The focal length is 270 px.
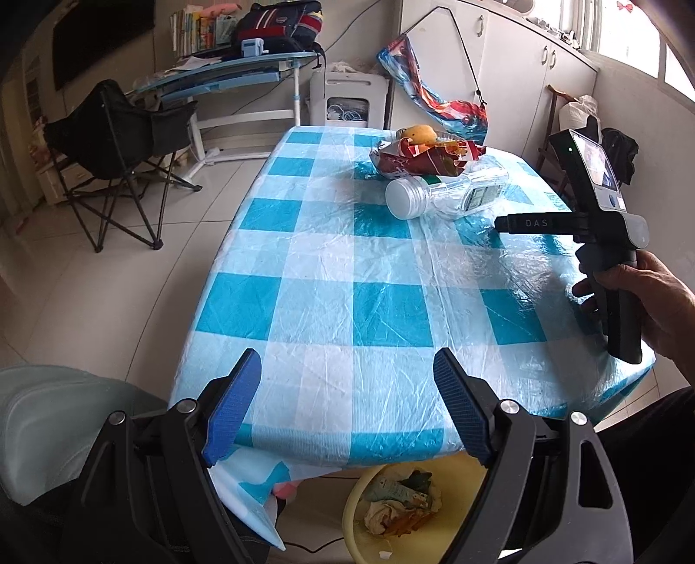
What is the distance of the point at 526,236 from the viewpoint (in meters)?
0.257

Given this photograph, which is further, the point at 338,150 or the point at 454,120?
the point at 454,120

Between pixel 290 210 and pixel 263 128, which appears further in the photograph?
pixel 263 128

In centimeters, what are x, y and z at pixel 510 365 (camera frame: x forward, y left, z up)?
(15.5, -11.4, -5.8)

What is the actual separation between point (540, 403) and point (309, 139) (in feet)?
1.440

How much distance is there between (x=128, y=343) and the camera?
1.849 ft

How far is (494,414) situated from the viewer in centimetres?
6.7

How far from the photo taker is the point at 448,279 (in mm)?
207

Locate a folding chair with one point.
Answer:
(117,161)

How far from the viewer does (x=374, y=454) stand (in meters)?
0.126

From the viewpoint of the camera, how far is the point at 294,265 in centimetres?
20.7

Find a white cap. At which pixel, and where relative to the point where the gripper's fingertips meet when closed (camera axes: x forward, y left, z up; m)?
(406,198), offset (0.091, -0.053, 0.107)

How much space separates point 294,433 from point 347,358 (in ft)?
0.182

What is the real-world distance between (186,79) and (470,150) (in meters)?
1.144

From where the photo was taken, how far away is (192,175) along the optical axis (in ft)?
3.705

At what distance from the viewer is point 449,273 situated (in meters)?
0.211

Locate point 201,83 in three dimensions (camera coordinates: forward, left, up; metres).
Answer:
(0.731, 0.578, 0.793)

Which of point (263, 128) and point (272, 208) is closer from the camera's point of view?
point (272, 208)

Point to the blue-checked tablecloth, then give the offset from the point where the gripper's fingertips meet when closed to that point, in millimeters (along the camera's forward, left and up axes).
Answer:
(348, 278), offset (71, -2, 38)

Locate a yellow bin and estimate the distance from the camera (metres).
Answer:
[461,477], 0.330 metres

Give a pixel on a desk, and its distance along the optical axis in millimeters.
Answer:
(226, 74), 729 millimeters

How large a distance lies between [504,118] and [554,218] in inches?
50.41
